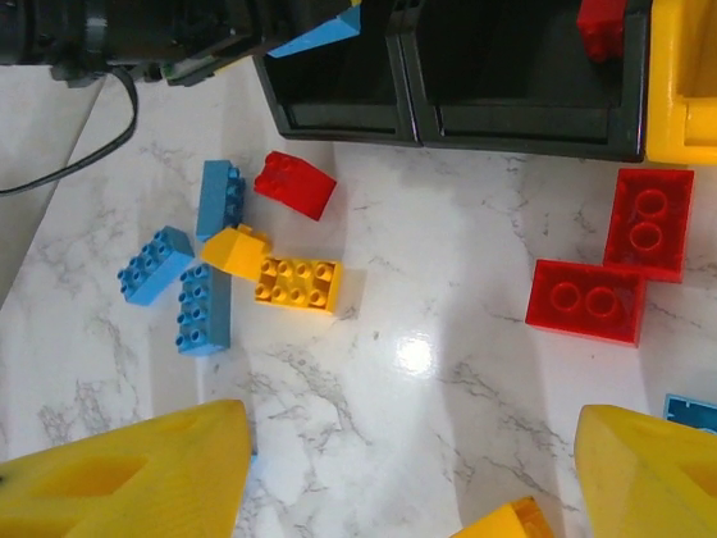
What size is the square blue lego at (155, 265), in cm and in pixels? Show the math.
Real size ≈ 6.8 cm
Edges: (125, 297), (186, 235)
Size in the image = √((186 − 125)² + (297 − 235)²) = 87 px
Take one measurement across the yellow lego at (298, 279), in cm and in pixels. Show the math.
Real size ≈ 3.0 cm
Edges: (294, 308), (301, 260)
Size in the image = √((301 − 294)² + (308 − 260)²) = 49 px
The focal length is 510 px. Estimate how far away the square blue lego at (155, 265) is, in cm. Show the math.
Distance = focal length × real size / size in the image = 510 × 6.8 / 87 = 39.9 cm
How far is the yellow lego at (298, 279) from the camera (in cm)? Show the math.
Distance = focal length × real size / size in the image = 510 × 3.0 / 49 = 31.2 cm
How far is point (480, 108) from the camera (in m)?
0.263
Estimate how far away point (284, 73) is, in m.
0.339
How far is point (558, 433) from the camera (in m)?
0.235
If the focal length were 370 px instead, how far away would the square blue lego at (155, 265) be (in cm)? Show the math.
Distance = focal length × real size / size in the image = 370 × 6.8 / 87 = 28.9 cm
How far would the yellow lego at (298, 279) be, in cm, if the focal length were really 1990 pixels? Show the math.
Distance = focal length × real size / size in the image = 1990 × 3.0 / 49 = 121.8 cm
